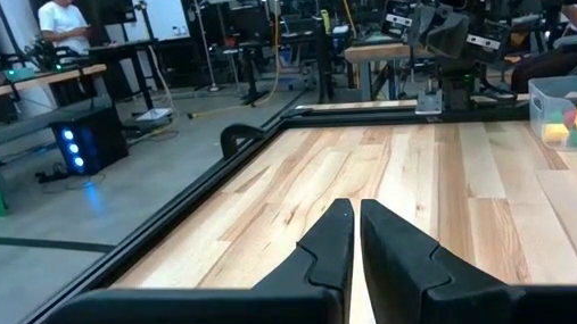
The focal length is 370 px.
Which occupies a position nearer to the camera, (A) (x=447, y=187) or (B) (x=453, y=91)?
(A) (x=447, y=187)

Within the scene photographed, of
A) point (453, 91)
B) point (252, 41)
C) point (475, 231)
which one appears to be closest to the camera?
point (475, 231)

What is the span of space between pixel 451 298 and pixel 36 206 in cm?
284.8

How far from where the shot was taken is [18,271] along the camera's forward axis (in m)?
1.81

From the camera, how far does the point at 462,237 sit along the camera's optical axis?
0.32 m

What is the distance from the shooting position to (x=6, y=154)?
10.763ft

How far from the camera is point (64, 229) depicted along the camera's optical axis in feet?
6.85

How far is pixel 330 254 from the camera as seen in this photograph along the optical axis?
0.231 ft

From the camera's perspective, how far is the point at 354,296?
0.28 metres

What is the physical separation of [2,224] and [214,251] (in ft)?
8.15

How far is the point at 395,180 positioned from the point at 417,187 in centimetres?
2.8

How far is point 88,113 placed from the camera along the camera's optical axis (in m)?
2.71

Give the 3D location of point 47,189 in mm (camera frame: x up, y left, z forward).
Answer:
(-183, 1618, 2616)

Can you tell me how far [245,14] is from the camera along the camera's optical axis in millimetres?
3091

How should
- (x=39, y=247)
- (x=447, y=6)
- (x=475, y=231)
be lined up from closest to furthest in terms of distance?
(x=475, y=231), (x=447, y=6), (x=39, y=247)

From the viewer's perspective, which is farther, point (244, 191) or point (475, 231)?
point (244, 191)

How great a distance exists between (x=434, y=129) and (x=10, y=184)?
10.341 feet

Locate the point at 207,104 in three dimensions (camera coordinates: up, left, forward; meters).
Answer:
(0.580, 0.796, 3.745)

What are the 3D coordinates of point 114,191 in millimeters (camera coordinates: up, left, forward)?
(-184, 1080, 2397)

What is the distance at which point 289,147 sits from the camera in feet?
1.82

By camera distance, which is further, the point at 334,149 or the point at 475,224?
the point at 334,149

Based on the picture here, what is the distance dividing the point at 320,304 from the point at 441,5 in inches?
20.82

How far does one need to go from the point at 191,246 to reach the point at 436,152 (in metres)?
0.31
